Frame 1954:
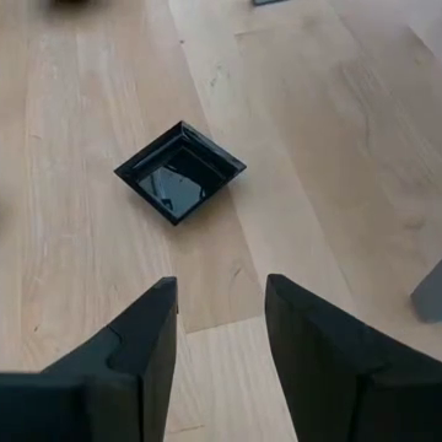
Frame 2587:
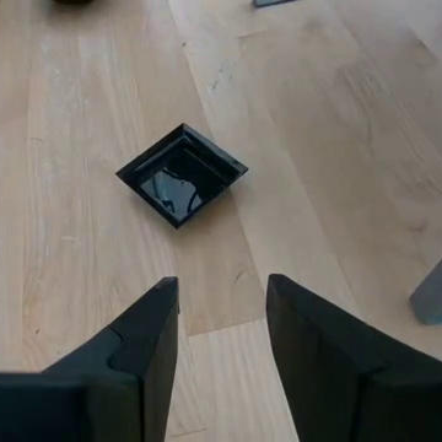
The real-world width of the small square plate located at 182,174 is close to 2.4 in.
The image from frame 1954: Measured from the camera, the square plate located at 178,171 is 10.7 in away.
